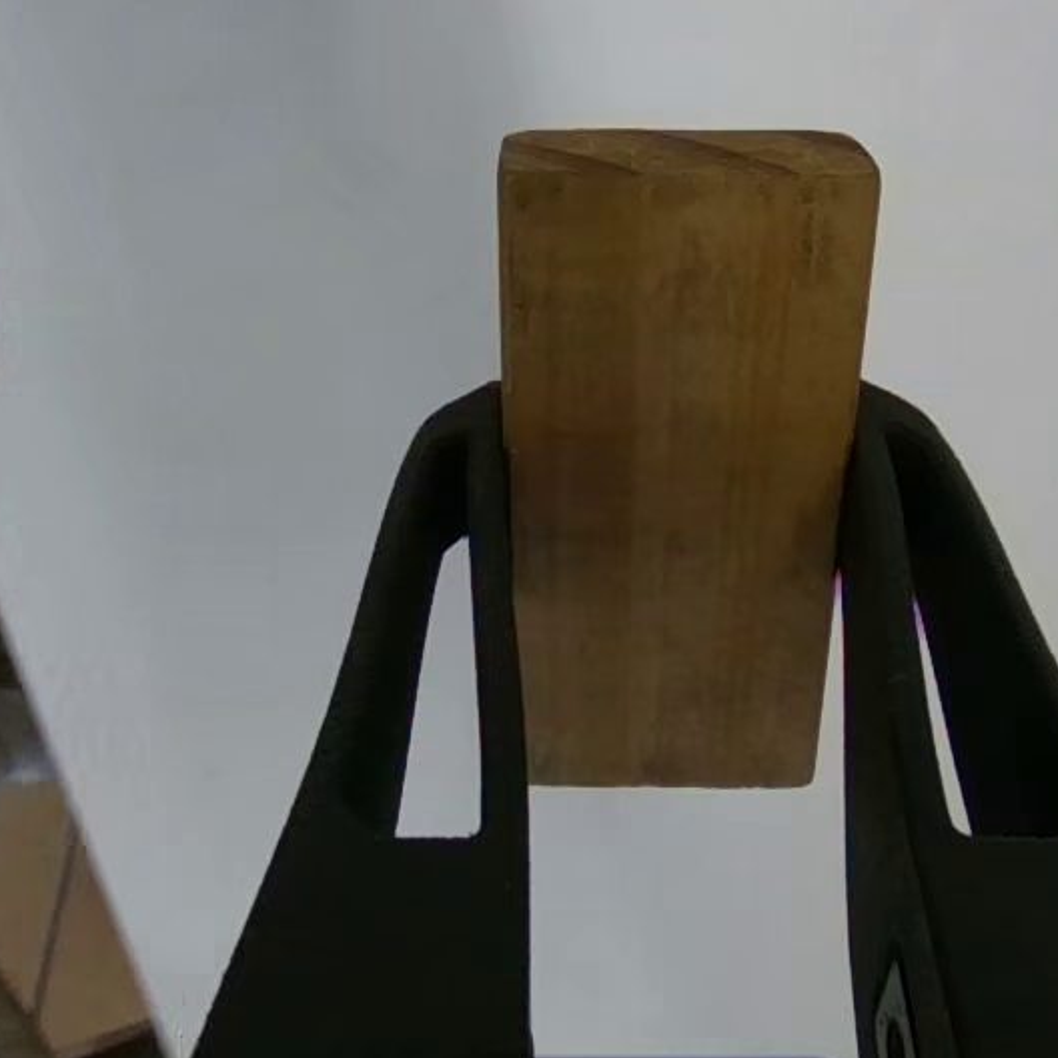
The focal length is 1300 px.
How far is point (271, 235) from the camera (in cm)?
31.9
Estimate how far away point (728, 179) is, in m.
0.091
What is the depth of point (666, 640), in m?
0.109
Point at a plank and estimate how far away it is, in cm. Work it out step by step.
Location: (682, 233)
Edge pixels: (510, 456), (845, 460)
Size in the image = √((845 - 510)² + (460 - 456)²) = 335 px
Actual size ≈ 2.6 cm
Depth = focal length × actual size / size in the image = 1300 × 2.6 / 335 = 10.1 cm
